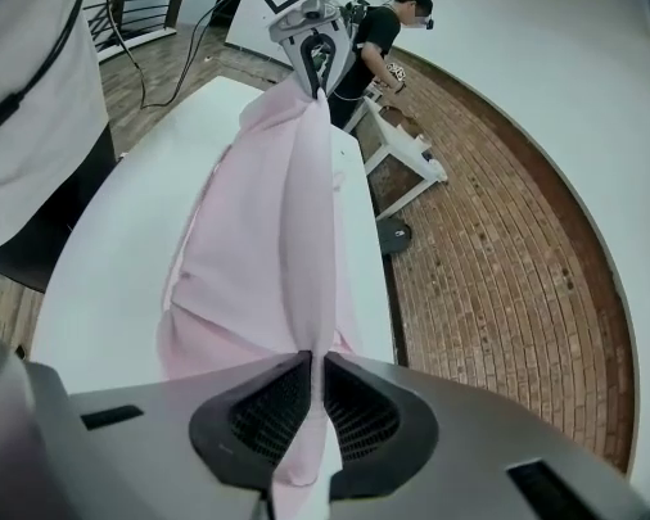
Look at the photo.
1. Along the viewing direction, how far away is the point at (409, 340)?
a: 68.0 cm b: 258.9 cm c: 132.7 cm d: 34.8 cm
c
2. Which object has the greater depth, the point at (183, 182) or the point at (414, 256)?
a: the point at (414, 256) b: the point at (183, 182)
a
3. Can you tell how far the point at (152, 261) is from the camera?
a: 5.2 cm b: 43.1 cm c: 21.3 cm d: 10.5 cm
c
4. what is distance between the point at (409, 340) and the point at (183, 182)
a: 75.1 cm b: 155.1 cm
b
